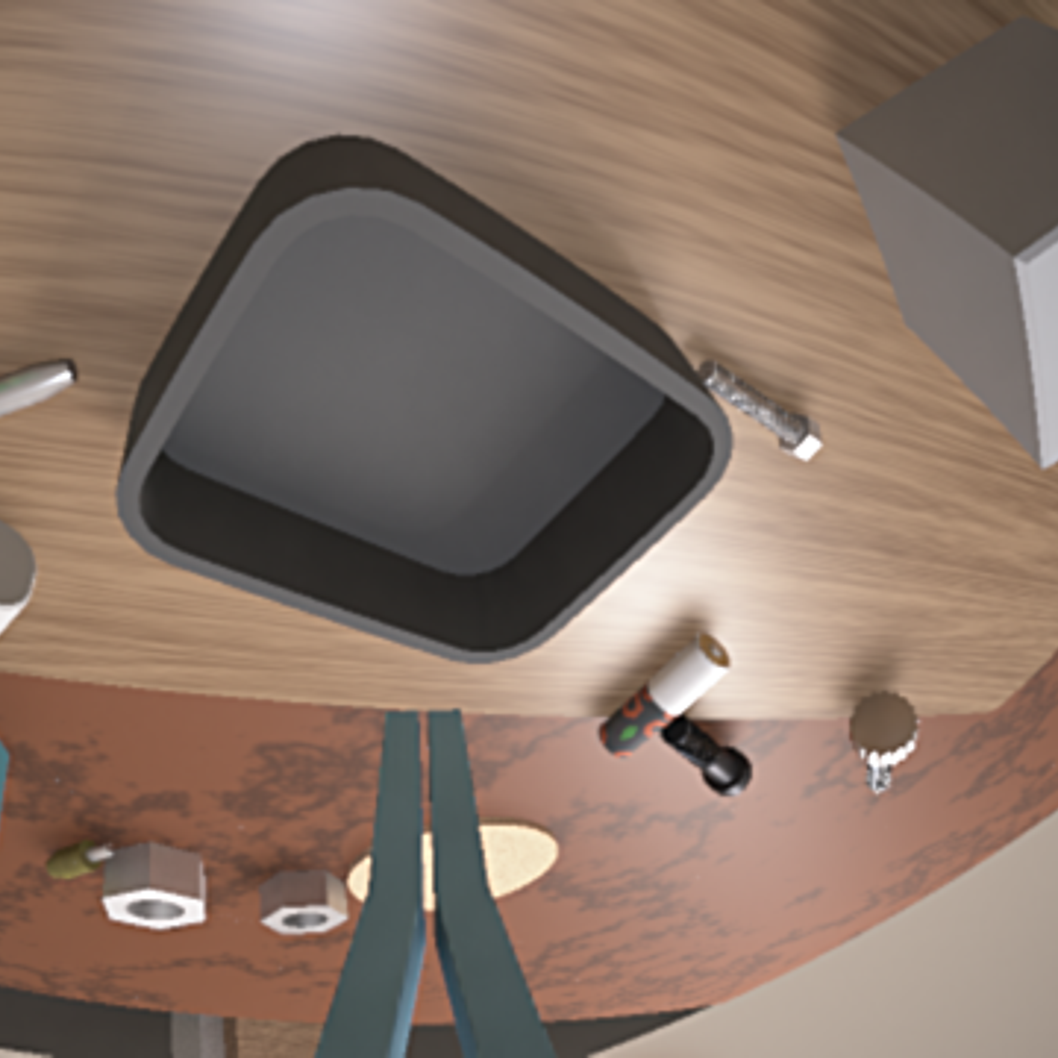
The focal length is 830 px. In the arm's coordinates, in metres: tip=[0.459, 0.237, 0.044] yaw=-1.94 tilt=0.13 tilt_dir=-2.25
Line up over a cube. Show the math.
Cube: pixel (1047, 224)
Where the gripper would land: (367, 412)
Gap right in the picture: about 0.102 m
Gap up in the picture: about 0.064 m
Picture right, in the arm's axes = (cos(yaw), sin(yaw)) = (cos(-1.94), sin(-1.94)) = (-0.361, -0.933)
Picture up, in the arm's axes = (-sin(yaw), cos(yaw)) = (0.933, -0.361)
Move = gap right * picture right + gap up * picture up = 0.102 * (-0.361, -0.933) + 0.064 * (0.933, -0.361) = (0.023, -0.118) m
New position = tip + move = (0.459, 0.237) + (0.023, -0.118) = (0.482, 0.119) m
Length of the move = sqrt(0.023^2 + (-0.118)^2) = 0.120 m
Lined up to begin with (within 0.02 m)? 0.120 >= 0.02, so no
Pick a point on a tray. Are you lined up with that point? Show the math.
Tray: pixel (409, 415)
Where the gripper would land: (367, 412)
Gap right in the picture: about 0.009 m
Gap up in the picture: about -0.002 m
Picture right, in the arm's axes = (cos(yaw), sin(yaw)) = (cos(-1.94), sin(-1.94)) = (-0.361, -0.933)
Picture up, in the arm's axes = (-sin(yaw), cos(yaw)) = (0.933, -0.361)
Move = gap right * picture right + gap up * picture up = 0.009 * (-0.361, -0.933) + (-0.002) * (0.933, -0.361) = (-0.005, -0.008) m
New position = tip + move = (0.459, 0.237) + (-0.005, -0.008) = (0.454, 0.229) m
Length of the move = sqrt((-0.005)^2 + (-0.008)^2) = 0.009 m
Lined up (within 0.02 m)? 0.009 < 0.02, so yes
